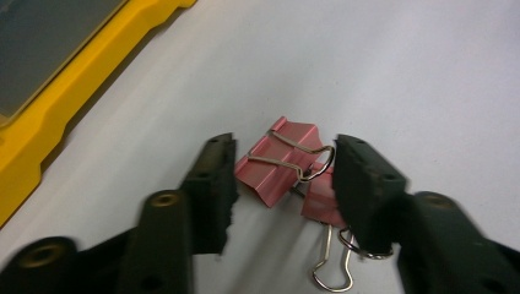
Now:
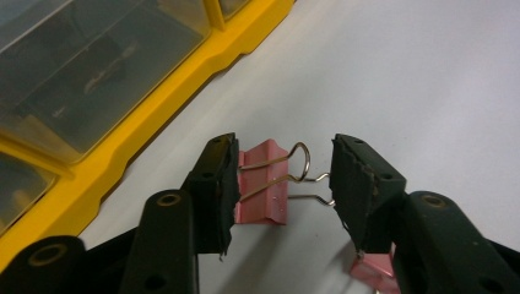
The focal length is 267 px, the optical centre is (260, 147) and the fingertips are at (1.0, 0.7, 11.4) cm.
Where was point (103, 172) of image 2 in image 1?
[37, 134]
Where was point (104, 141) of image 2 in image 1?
[34, 102]
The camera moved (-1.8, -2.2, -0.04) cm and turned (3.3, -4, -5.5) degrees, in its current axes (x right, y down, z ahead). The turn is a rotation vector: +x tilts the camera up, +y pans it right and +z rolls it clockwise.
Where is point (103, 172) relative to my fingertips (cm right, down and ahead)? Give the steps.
Match in image 1: (37, 134)
Lens distortion: small
Without the rotation = (37, 134) rotated by (-3.3, 4, 5.5) degrees = (69, 130)
Parallax in y = 130 - 172 = -42 px
Pixels from centre = 130 - 147 = -17 px
Depth = (focal length * move down - pixels from centre * move ahead) / parallax = (267 * (-2.2) - (-17) * (-0.04)) / (-42) = (-587.4 - 0.68) / (-42) = -588.08 / (-42) = 14.0 cm
Right of the camera = (x - centre x) * depth / focal length = (103 - 260) * 14.0 / 267 = -8.2 cm
Down from the camera = (y - centre y) * depth / focal length = (172 - 147) * 14.0 / 267 = 1.3 cm
Offset = (right, down, depth) - fingertips = (-8.2, 1.3, 14.0) - (1.0, 0.7, 11.4) = (-9.2, 0.6, 2.6) cm
Would closing now pinch that exact spot? no
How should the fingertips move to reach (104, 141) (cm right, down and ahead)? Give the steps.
Match in image 1: (34, 102)
Lens distortion: small
Without the rotation = (34, 102) rotated by (-3.3, 4, 5.5) degrees = (70, 100)
Parallax in y = 100 - 141 = -41 px
Pixels from centre = 100 - 147 = -47 px
Depth = (focal length * move down - pixels from centre * move ahead) / parallax = (267 * (-2.2) - (-47) * (-0.04)) / (-41) = (-587.4 - 1.88) / (-41) = -589.28 / (-41) = 14.4 cm
Right of the camera = (x - centre x) * depth / focal length = (104 - 260) * 14.4 / 267 = -8.4 cm
Down from the camera = (y - centre y) * depth / focal length = (141 - 147) * 14.4 / 267 = -0.3 cm
Offset = (right, down, depth) - fingertips = (-8.4, -0.3, 14.4) - (1.0, 0.7, 11.4) = (-9.4, -1.0, 3.0) cm
Would closing now pinch that exact spot? no
